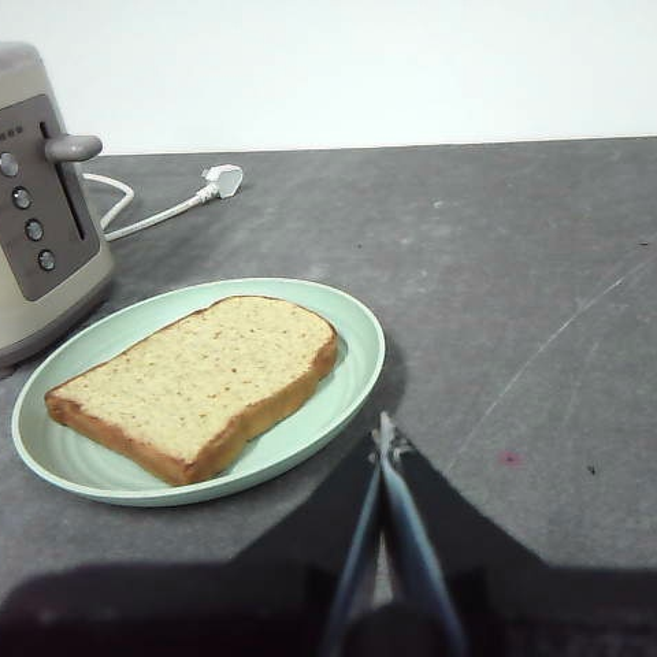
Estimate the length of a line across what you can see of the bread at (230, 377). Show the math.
Real size ~ 13.9 cm
Edges: (107, 446), (329, 323)
Size in pixels = sqrt((329 - 107)**2 + (446 - 323)**2) = 254 px
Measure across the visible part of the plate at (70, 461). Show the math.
Real size ~ 19.1 cm
Edges: (14, 439), (384, 347)
Size in pixels = sqrt((384 - 14)**2 + (439 - 347)**2) = 381 px
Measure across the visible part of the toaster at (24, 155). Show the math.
Real size ~ 19.4 cm
Edges: (24, 44), (24, 357)
Size in pixels = 357 - 44 = 313 px
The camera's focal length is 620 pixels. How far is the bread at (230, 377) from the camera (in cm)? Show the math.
Depth = focal length * real size / size in pixels = 620 * 13.9 / 254 = 33.9 cm
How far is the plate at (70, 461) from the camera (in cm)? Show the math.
Depth = focal length * real size / size in pixels = 620 * 19.1 / 381 = 31.1 cm
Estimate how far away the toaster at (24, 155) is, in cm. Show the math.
Depth = focal length * real size / size in pixels = 620 * 19.4 / 313 = 38.4 cm
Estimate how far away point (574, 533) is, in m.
0.261
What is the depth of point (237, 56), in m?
0.757
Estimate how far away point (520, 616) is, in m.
0.053
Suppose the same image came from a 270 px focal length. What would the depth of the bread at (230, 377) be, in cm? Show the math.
Depth = focal length * real size / size in pixels = 270 * 13.9 / 254 = 14.8 cm
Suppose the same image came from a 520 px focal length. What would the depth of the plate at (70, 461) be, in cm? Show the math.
Depth = focal length * real size / size in pixels = 520 * 19.1 / 381 = 26.1 cm
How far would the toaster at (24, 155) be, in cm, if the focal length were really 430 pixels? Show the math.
Depth = focal length * real size / size in pixels = 430 * 19.4 / 313 = 26.7 cm
